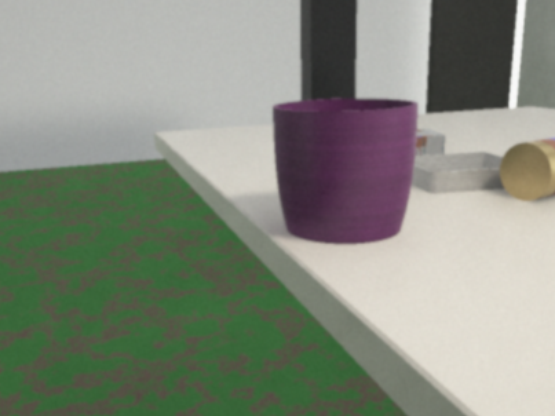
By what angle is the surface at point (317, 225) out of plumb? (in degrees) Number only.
11

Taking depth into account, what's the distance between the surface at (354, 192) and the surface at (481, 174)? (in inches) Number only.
8.3

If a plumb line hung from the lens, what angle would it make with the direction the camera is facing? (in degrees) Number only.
76

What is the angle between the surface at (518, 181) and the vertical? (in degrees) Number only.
0

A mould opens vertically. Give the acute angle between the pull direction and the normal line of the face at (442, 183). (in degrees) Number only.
90

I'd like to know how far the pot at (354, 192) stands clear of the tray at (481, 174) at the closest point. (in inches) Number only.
3.5

